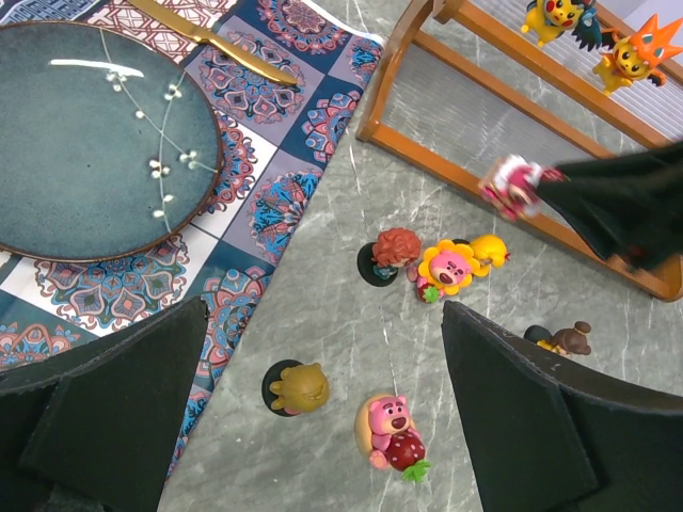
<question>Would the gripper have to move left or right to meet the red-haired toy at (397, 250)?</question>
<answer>Right</answer>
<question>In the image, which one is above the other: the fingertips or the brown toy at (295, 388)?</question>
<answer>The fingertips</answer>
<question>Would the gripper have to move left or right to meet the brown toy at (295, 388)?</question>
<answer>Left</answer>
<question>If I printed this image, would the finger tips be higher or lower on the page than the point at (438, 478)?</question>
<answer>Higher</answer>
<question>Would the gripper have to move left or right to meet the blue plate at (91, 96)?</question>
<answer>Left</answer>
